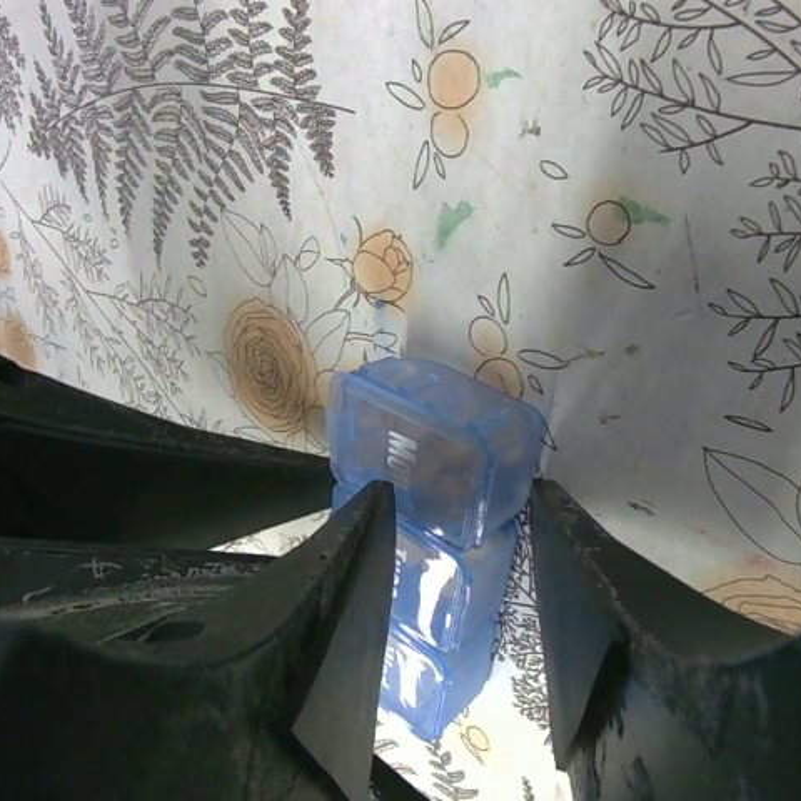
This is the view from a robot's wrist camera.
How far from the camera would you say the pill box near x=433, y=433 is?
1. 15 in 2. 5 in 3. 24 in 4. 9 in
2.
